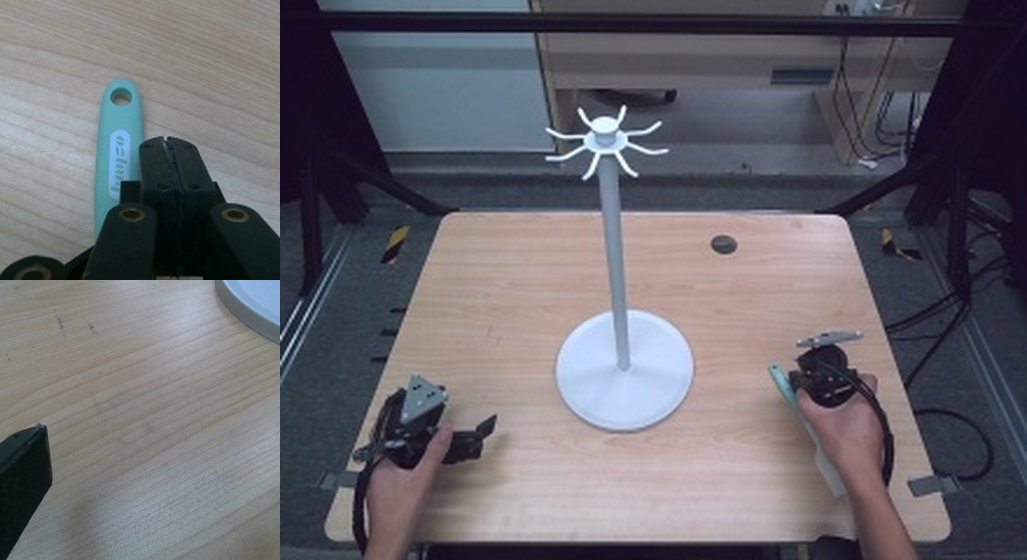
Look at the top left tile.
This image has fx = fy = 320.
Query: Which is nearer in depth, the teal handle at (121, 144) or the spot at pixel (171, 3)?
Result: teal handle at (121, 144)
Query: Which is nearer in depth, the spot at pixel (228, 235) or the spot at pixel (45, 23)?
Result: spot at pixel (228, 235)
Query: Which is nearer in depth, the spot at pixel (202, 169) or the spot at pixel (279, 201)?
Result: spot at pixel (202, 169)
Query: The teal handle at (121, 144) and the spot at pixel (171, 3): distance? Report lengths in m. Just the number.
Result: 0.072
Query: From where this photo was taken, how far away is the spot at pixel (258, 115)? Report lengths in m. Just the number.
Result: 0.124
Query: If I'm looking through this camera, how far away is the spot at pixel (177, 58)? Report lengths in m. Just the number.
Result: 0.132
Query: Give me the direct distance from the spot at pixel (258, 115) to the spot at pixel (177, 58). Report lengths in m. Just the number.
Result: 0.040
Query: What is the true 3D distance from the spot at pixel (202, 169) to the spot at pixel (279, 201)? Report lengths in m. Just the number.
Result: 0.048
